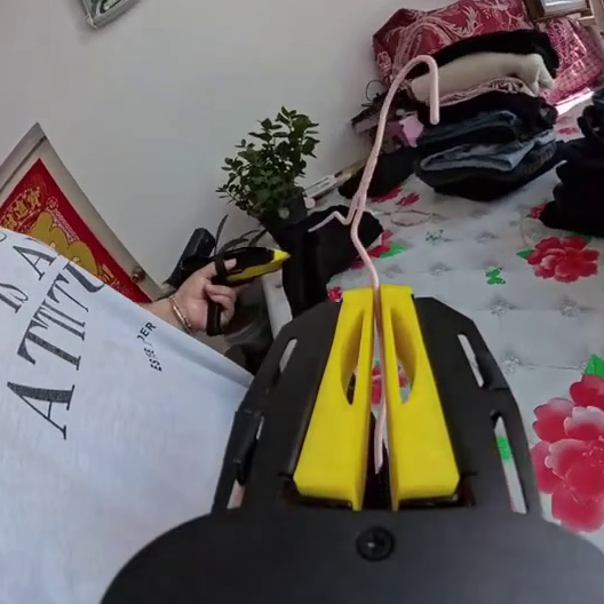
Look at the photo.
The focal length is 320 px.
The spot at (104,189) further away than the spot at (577,454)? True or false? -> True.
How far is the spot at (104,189) away from the spot at (180,230)? Reply in plain English. -> Straight line: 47.7 centimetres.
Is the distance from the camera to the spot at (315,493) greater than the distance to the spot at (565,497)? True or false? -> False.
